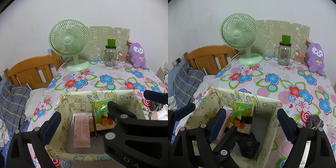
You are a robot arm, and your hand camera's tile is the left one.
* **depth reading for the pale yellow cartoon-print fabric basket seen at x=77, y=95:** 0.20 m
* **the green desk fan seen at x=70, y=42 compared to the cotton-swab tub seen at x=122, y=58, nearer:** the green desk fan
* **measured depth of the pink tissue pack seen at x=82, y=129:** 0.17 m
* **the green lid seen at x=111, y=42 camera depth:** 0.43 m
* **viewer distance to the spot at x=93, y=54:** 0.62 m
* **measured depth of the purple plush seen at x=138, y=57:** 0.45 m
